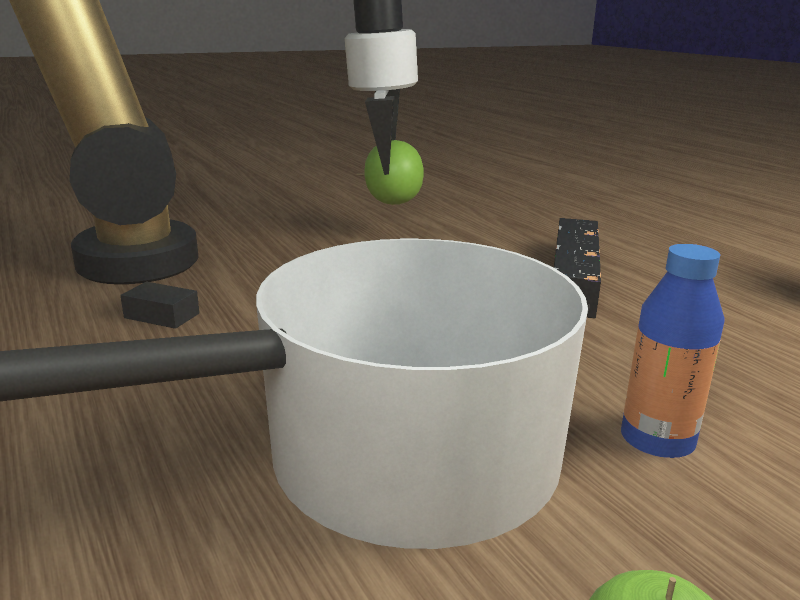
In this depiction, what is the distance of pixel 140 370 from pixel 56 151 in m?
1.180

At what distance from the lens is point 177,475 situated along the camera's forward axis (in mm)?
440

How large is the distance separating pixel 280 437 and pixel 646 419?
241 mm

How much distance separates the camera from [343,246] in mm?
501

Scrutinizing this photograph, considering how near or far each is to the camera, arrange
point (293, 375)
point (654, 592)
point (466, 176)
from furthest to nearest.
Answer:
1. point (466, 176)
2. point (293, 375)
3. point (654, 592)

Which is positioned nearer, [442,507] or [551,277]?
[442,507]

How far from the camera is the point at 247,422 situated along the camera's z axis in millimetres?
496

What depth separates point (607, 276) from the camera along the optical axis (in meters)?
0.769

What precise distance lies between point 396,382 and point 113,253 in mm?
482

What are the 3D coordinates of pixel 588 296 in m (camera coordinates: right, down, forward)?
(0.179, -0.003, 0.659)

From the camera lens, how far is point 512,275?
49.7 cm

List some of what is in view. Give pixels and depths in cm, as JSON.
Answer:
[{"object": "bottle", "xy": [674, 355], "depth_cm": 43.6}, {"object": "pot", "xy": [383, 419], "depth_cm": 35.1}]

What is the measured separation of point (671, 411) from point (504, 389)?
0.162 metres

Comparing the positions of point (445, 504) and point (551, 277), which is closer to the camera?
point (445, 504)

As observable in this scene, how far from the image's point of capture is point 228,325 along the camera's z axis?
0.641 metres

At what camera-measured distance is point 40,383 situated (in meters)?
0.299

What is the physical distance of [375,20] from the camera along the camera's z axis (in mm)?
748

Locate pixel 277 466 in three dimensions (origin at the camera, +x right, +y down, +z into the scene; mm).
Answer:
(-76, 103, 427)
